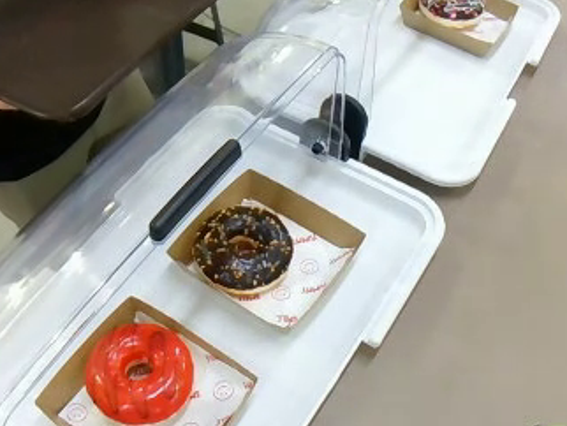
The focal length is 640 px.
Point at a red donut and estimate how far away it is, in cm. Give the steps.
Pixel: (139, 367)
Edge pixels: (87, 374), (192, 374)
Apparent span = 192 - 87 = 105 px
Actual span ≈ 8.9 cm
Distance from the camera = focal length × actual span / apparent span = 640 × 8.9 / 105 = 54.2 cm
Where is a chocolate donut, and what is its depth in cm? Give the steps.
Pixel: (245, 247)
Edge pixels: (200, 227), (285, 270)
Apparent span = √((285 - 200)² + (270 - 227)²) = 95 px
Actual span ≈ 9.3 cm
Distance from the camera = focal length × actual span / apparent span = 640 × 9.3 / 95 = 62.7 cm
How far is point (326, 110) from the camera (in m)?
0.62
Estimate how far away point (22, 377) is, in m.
0.52
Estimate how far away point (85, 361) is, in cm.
52.6
